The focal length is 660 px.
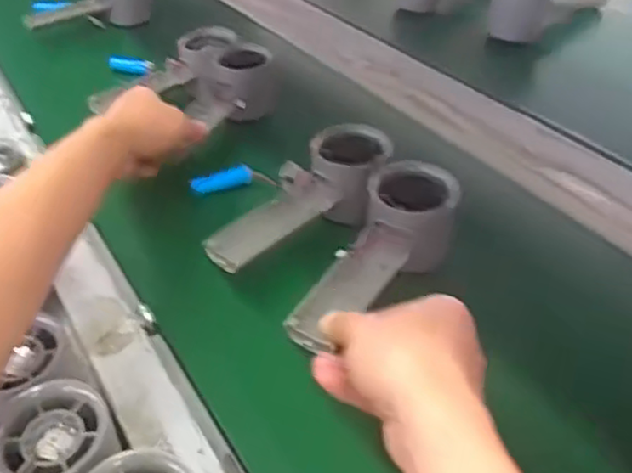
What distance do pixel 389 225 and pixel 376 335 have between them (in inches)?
5.80

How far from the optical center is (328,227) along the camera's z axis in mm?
527

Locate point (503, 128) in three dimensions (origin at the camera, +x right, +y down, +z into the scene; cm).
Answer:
(15.9, -9.4, 59.3)

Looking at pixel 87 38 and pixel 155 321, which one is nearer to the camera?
pixel 155 321

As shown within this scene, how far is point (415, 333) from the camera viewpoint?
311 mm

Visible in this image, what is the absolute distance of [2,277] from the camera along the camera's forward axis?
0.27 metres

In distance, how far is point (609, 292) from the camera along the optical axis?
1.669 feet

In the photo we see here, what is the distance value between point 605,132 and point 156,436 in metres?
0.77

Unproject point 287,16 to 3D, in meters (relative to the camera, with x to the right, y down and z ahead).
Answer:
(-0.034, -0.263, 0.779)

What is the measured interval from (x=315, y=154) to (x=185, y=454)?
0.776ft

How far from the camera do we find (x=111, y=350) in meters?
0.41

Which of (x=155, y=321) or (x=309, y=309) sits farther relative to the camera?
(x=155, y=321)

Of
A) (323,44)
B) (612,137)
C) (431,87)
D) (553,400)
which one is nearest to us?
(553,400)

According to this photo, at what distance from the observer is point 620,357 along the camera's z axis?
19.70 inches

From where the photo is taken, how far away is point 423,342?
30.0 centimetres

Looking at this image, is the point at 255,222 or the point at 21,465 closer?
the point at 21,465

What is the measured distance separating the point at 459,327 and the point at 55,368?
20.9 centimetres

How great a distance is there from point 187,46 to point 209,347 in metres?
0.34

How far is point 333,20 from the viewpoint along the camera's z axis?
75.8cm

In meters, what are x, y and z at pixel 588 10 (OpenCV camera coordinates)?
(0.302, -0.255, 0.782)

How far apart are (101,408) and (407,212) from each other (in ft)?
0.77

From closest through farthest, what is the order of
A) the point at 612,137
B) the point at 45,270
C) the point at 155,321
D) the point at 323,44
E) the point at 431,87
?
the point at 45,270 < the point at 155,321 < the point at 431,87 < the point at 323,44 < the point at 612,137

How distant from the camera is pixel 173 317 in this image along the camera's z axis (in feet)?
1.51
